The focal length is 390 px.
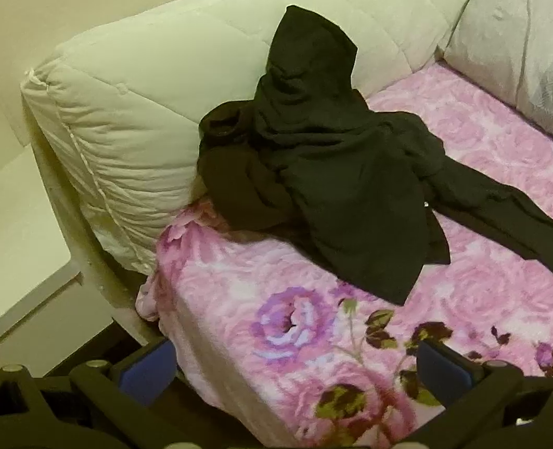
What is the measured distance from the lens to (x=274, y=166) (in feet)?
1.677

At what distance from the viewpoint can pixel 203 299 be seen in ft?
1.617

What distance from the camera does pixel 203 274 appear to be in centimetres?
51.7

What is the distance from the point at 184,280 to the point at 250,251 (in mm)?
98

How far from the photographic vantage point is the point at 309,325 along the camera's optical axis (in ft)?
1.481

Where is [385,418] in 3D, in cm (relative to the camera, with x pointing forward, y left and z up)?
(36.5, -11.5, -20.5)

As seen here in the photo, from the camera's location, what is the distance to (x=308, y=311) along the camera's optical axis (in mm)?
463

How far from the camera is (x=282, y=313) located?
46.5 centimetres

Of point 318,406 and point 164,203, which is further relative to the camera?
point 164,203

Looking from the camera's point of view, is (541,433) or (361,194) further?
(361,194)

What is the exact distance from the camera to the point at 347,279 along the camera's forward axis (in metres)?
0.475

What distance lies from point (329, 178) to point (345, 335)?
199mm

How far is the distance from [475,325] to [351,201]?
22.5cm

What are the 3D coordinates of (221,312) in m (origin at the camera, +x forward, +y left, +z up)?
(0.478, 0.070, -0.110)

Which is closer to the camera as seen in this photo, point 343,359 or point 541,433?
point 541,433

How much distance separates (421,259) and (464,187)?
0.135 metres

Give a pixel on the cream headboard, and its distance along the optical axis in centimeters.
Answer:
(180, 87), 50.2 centimeters

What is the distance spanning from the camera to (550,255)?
1.465ft
